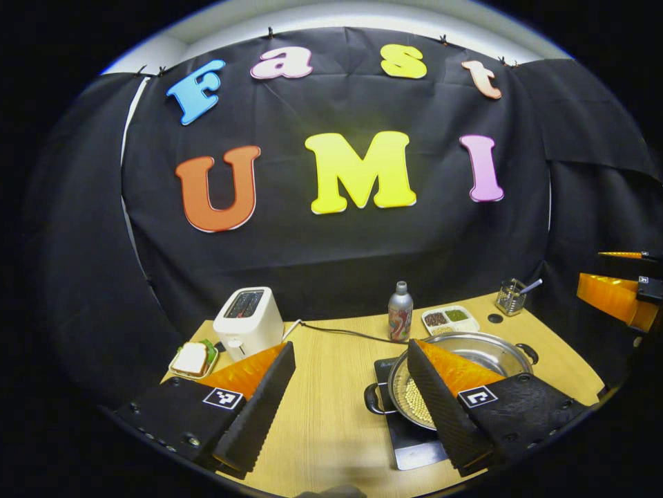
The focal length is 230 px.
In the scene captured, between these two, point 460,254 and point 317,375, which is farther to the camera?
point 460,254

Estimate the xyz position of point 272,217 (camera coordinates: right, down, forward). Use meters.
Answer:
(-0.183, -0.109, 0.659)

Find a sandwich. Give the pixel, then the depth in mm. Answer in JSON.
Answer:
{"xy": [192, 360], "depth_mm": 414}

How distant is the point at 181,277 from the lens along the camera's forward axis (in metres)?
0.68

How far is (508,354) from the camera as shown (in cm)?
25.1

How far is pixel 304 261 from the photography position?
70.4cm

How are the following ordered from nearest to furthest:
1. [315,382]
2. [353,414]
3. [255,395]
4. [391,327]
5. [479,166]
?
[255,395], [353,414], [315,382], [391,327], [479,166]

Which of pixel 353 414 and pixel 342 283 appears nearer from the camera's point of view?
pixel 353 414

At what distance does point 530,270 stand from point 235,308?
1.03 meters

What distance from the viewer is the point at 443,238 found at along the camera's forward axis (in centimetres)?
68.0

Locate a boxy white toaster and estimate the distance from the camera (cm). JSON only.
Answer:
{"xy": [248, 322], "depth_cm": 42.4}

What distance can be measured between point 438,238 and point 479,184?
0.27 m

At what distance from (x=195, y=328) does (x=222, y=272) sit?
345mm

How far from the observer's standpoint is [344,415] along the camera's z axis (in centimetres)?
30.8

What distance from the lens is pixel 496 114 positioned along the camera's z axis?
0.49 metres

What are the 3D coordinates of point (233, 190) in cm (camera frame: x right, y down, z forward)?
(-31.4, -20.8, 63.0)

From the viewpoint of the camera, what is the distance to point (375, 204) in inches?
25.68

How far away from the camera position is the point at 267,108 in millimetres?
564

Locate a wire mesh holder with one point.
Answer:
[510,297]

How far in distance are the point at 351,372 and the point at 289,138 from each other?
2.441 feet
